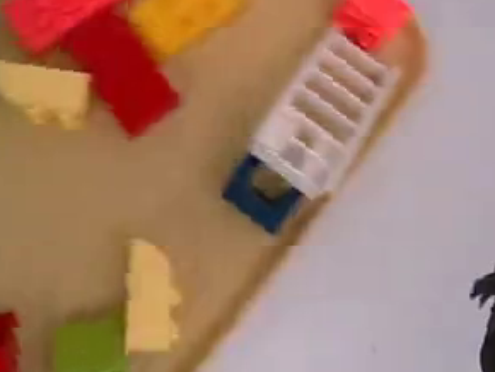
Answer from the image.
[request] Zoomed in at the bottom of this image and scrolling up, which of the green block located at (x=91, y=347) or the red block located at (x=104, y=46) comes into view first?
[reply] The green block
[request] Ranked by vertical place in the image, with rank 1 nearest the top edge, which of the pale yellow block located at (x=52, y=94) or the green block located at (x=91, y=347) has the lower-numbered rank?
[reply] The pale yellow block
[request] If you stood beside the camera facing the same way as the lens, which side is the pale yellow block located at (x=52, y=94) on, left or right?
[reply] Left
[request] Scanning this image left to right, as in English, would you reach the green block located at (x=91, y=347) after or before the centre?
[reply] Before
